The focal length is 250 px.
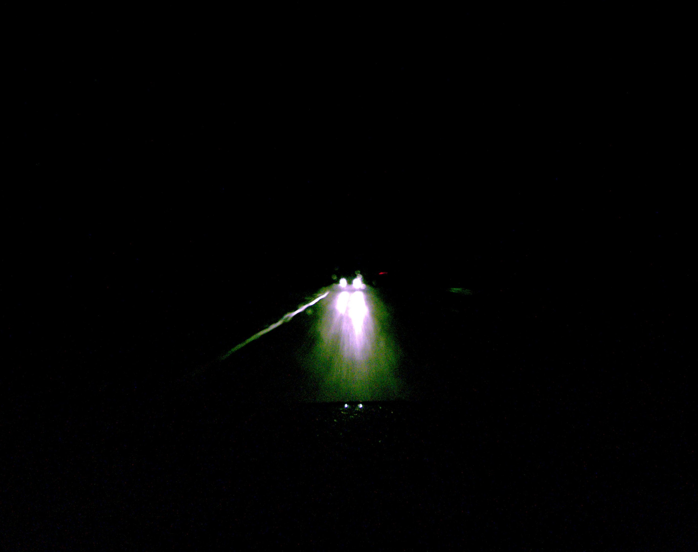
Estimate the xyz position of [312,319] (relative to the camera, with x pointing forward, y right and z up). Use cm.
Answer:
(983, -151, -163)

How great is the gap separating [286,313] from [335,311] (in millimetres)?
2421

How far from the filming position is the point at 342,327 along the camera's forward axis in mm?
8010

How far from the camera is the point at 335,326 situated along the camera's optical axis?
8367 mm

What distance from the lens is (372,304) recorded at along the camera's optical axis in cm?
1424

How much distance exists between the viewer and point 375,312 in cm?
1097

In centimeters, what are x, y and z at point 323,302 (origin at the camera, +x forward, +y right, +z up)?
(1601, -176, -153)

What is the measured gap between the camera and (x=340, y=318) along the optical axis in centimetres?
1000

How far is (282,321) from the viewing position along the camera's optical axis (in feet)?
29.6

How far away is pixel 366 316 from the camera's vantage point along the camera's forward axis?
33.3 ft

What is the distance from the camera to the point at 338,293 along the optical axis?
2289 centimetres

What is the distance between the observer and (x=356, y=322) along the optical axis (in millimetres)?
8867

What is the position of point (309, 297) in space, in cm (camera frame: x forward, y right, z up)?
(1722, -288, -133)

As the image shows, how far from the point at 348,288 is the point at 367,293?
851 cm
